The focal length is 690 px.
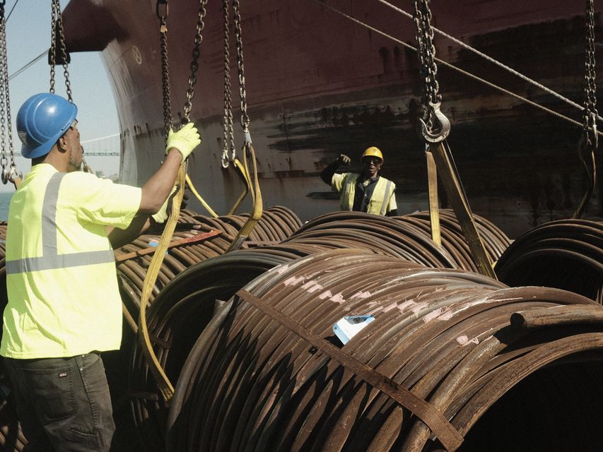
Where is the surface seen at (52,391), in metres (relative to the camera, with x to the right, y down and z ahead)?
(-1.09, 0.73, 3.04)

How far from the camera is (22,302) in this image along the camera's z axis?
122 inches

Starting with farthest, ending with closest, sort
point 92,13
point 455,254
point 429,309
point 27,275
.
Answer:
point 92,13, point 455,254, point 27,275, point 429,309

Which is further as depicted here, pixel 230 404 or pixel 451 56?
pixel 451 56

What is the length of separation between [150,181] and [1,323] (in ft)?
9.16

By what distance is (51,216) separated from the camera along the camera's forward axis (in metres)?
3.00

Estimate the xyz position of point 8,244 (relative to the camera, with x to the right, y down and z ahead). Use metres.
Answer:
(-1.33, 0.09, 3.15)

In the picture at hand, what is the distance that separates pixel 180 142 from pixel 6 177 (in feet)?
20.6

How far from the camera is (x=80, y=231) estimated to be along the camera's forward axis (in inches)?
121

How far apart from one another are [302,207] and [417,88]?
4.09 meters

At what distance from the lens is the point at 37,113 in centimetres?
320

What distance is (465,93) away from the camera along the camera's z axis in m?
10.7

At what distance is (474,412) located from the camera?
2084mm

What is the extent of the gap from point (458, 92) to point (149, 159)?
1359cm

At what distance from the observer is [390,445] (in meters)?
2.09

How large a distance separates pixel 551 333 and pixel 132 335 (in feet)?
10.2

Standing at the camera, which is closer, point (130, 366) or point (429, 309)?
point (429, 309)

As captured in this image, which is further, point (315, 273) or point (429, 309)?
point (315, 273)

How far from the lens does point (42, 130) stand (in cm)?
322

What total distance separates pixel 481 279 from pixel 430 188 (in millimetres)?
1449

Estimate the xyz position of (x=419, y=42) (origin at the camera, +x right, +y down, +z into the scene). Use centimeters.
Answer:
(63, -98, 362)

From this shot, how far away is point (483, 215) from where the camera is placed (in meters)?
10.7

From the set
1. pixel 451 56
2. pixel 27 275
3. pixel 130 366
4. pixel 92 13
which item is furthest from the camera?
pixel 92 13
